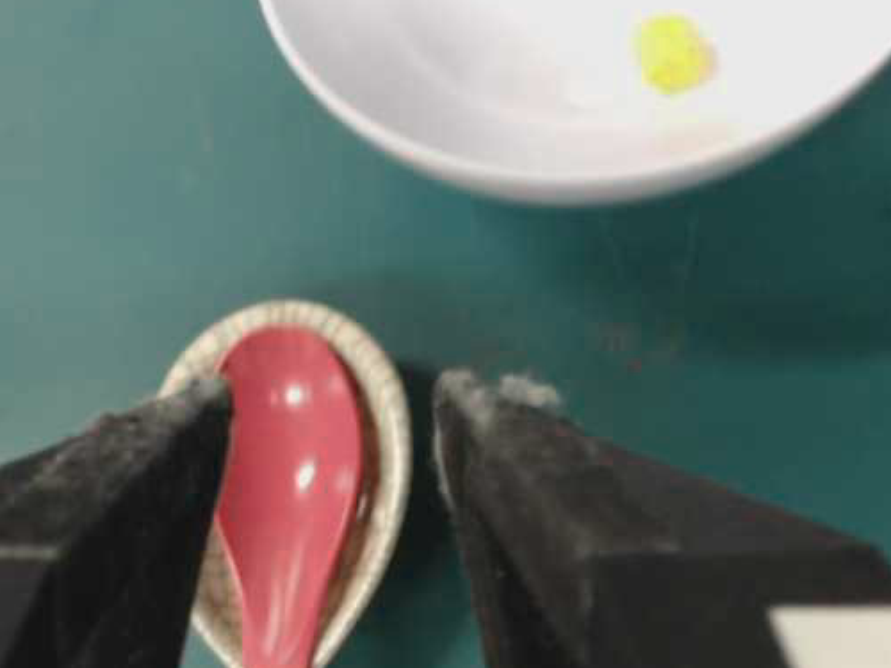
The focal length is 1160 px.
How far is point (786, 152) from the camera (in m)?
0.290
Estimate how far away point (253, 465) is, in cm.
26.5
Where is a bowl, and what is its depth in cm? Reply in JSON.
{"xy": [375, 86], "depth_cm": 27.2}
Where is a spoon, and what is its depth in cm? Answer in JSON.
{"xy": [294, 460], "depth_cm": 26.3}
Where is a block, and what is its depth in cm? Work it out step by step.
Position in the image: (672, 50)
Endpoints: (640, 65), (705, 39)
Apparent span = sqrt((705 - 640)**2 + (65 - 39)**2) = 70 px
True span ~ 1.7 cm
Distance = focal length * true span / apparent span = 1160 * 1.7 / 70 = 28.2 cm
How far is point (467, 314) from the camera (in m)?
0.292
